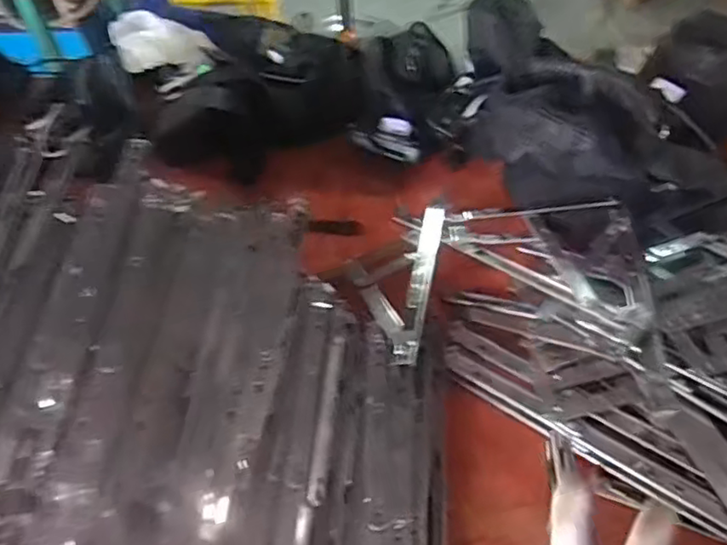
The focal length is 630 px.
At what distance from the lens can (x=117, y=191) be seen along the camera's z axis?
0.59 metres

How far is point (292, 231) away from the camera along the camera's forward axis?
64.1 centimetres

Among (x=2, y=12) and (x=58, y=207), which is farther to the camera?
(x=2, y=12)

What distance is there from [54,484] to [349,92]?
0.66 metres

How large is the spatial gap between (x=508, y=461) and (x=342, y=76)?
605 mm

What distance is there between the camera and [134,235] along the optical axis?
1.807 feet

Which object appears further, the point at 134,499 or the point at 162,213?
the point at 162,213

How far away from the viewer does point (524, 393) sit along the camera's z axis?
568 mm

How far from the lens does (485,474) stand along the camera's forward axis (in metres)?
0.54

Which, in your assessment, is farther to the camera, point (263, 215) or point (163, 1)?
point (163, 1)

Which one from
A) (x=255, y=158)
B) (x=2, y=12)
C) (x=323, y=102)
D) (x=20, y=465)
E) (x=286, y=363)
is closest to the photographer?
(x=20, y=465)

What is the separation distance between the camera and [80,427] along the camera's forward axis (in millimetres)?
459

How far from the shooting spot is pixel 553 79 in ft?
2.33

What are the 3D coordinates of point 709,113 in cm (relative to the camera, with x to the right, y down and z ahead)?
(45.1, -20.7, 82.6)

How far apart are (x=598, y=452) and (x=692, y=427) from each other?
0.08 meters

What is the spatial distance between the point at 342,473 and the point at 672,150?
51.9 centimetres

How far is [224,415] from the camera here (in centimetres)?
50.6

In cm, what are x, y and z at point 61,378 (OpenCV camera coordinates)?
(-22.2, 7.8, 46.7)

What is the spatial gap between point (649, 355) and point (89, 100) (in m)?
0.80

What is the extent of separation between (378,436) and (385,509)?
2.44 inches

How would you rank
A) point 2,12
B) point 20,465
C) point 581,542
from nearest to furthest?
point 581,542
point 20,465
point 2,12

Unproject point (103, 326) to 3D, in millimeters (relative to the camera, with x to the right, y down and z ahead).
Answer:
(-207, 43, 504)

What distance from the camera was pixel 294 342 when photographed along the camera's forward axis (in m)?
0.57
